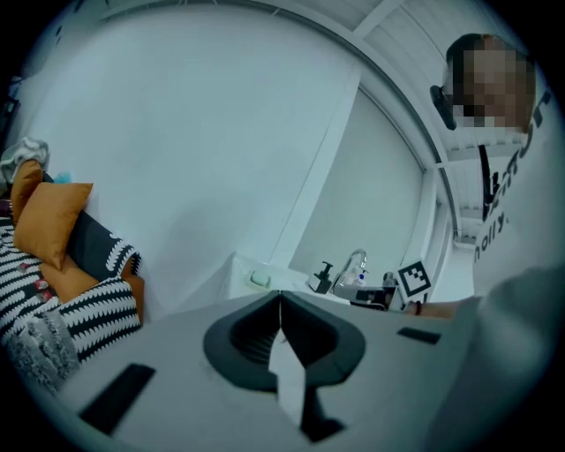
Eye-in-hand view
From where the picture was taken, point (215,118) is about 17.2 in away.
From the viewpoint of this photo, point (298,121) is 21.1 in away.
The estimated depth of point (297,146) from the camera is 21.5 in.
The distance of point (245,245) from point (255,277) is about 5.9 in.
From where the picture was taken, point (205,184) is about 18.2 in away.
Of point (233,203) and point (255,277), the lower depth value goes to point (255,277).
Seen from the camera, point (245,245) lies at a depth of 20.9 in.
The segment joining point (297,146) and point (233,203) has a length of 14.7 in.
